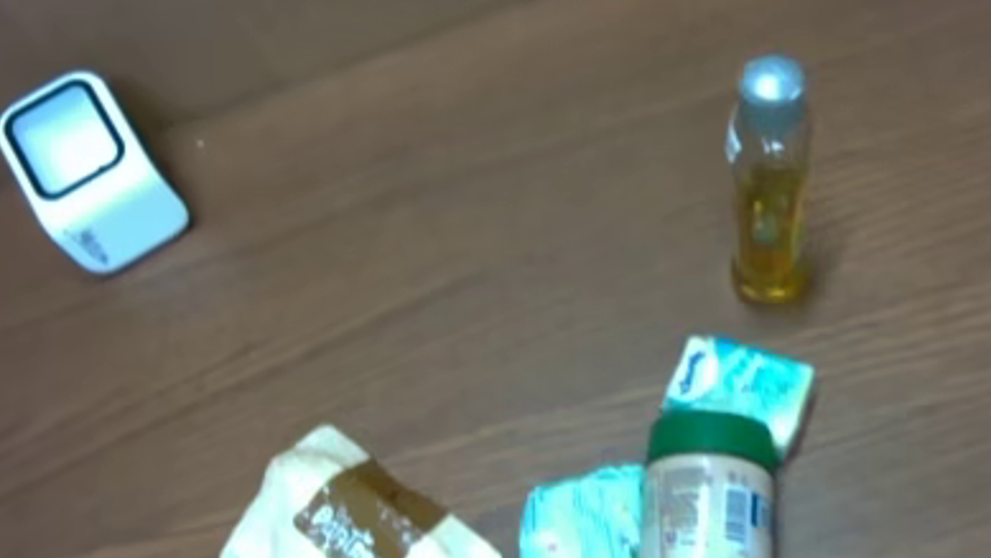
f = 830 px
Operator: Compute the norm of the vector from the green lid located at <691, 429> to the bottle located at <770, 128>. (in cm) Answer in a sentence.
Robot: A straight line from the green lid located at <691, 429> to the bottle located at <770, 128> would be 15.2 cm long.
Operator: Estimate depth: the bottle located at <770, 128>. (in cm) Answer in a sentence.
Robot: The estimated depth of the bottle located at <770, 128> from the camera is 39.6 cm.
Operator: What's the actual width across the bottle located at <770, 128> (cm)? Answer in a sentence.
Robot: The width of the bottle located at <770, 128> is 3.6 cm.
